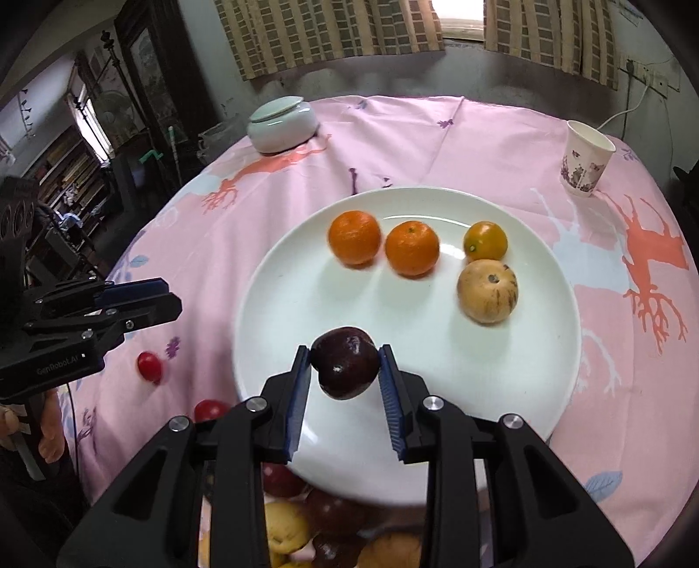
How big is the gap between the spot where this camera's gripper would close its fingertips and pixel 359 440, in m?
0.07

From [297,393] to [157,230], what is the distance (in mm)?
457

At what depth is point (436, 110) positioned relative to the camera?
1.347ft

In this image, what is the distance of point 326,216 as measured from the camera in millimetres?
250

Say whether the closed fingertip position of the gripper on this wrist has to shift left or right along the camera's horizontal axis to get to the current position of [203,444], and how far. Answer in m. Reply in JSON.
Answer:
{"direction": "left", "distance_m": 0.042}

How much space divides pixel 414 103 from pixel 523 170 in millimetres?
294

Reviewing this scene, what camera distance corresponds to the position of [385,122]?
0.42 meters

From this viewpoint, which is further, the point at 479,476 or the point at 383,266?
the point at 383,266

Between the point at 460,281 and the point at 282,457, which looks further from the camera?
the point at 460,281

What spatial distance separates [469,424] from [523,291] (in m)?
0.16

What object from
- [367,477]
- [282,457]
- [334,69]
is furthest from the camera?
[334,69]

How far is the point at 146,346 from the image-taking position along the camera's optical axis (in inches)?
9.82

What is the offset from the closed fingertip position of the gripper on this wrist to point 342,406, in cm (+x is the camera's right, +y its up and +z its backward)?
(-0.4, -4.6, -4.2)

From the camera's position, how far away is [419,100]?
463mm

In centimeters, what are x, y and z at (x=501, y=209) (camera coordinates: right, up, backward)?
(13.8, 6.8, -20.4)

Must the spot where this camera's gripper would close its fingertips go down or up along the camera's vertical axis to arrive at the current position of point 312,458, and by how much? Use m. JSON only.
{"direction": "down", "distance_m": 0.067}

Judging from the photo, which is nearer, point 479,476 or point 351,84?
point 479,476

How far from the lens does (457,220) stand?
0.23m

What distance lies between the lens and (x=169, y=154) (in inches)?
51.76

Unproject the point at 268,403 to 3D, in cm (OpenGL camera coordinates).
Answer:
(-2.5, -3.7, -7.7)

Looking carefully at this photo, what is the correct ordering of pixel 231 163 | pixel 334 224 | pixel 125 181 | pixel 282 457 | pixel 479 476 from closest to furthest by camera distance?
pixel 282 457 → pixel 479 476 → pixel 334 224 → pixel 231 163 → pixel 125 181

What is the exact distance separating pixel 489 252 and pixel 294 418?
17.3 centimetres

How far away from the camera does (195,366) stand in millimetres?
221

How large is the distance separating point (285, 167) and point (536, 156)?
39.3 cm

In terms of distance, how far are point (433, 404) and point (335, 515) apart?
98mm

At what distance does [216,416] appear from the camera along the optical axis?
16.6cm

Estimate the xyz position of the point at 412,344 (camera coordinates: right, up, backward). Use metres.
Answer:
(0.048, -0.043, -0.186)
